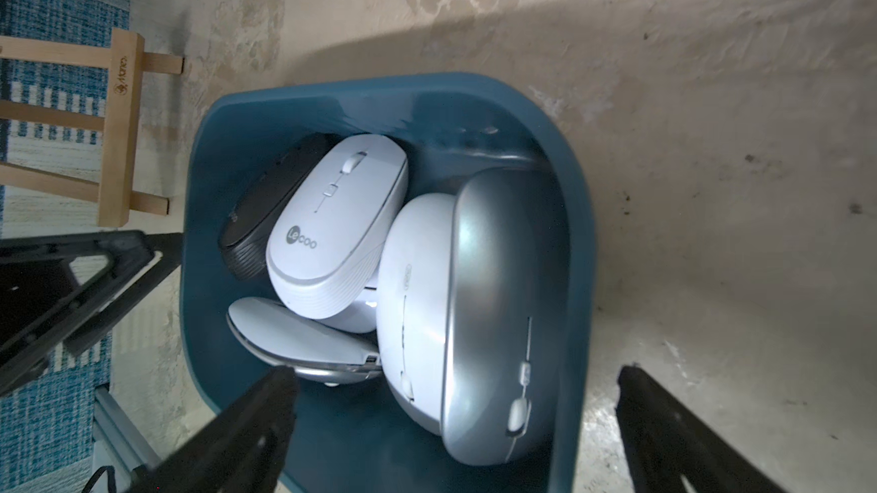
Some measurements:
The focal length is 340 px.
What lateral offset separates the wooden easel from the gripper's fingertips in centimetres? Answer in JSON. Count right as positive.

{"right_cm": -36.2}

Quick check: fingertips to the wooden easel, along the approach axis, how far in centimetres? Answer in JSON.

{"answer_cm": 25.3}

